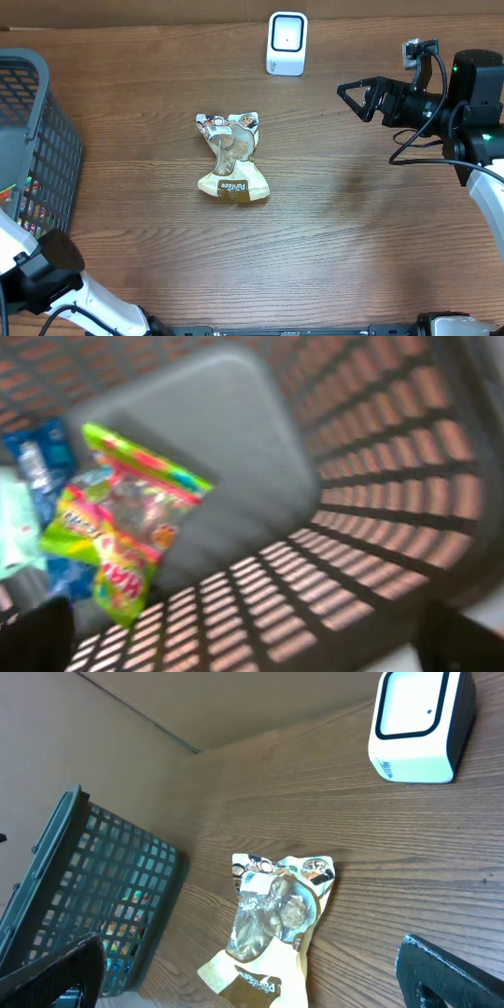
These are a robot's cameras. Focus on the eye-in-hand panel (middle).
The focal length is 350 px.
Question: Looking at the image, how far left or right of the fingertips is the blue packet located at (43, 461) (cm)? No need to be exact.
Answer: left: 20 centimeters

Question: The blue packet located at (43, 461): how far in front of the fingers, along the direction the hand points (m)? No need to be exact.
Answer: 0.25 meters

